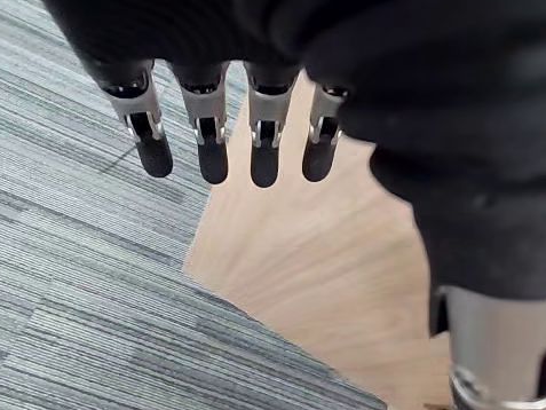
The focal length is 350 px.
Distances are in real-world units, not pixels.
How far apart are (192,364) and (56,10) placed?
0.54m

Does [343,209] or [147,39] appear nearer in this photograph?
[147,39]

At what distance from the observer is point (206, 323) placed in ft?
1.81

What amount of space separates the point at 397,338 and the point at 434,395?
0.14 meters

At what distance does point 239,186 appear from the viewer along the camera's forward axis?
11.24 inches

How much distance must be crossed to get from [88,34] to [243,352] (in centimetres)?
55.2

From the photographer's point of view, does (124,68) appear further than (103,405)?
No

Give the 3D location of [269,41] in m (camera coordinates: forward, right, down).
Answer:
(0.070, -0.001, -0.031)

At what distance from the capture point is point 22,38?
2.250 feet

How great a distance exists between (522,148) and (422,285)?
25.7 centimetres

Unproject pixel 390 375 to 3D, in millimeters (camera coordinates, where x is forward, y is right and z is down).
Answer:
(444, 154, 222)

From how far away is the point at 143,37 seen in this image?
71 mm

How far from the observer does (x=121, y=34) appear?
0.231ft

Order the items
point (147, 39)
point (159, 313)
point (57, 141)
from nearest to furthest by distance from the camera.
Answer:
point (147, 39) → point (159, 313) → point (57, 141)

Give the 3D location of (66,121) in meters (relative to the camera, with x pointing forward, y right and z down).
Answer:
(0.637, -0.374, -0.149)

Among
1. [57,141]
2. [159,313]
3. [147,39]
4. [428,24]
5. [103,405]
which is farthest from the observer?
[57,141]

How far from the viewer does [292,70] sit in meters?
0.11

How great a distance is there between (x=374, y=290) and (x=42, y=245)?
496mm

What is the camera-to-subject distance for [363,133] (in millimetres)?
59

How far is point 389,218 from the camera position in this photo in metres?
0.23

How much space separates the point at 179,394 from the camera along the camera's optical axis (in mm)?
489

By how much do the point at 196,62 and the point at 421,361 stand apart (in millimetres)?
399
